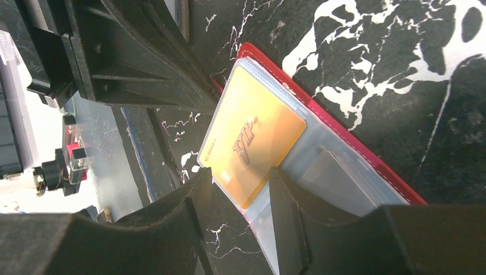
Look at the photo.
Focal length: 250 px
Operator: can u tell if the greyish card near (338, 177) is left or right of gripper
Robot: Right
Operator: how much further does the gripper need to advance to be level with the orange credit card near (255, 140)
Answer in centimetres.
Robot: Roughly 1.7 centimetres
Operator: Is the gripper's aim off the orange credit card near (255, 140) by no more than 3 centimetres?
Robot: Yes
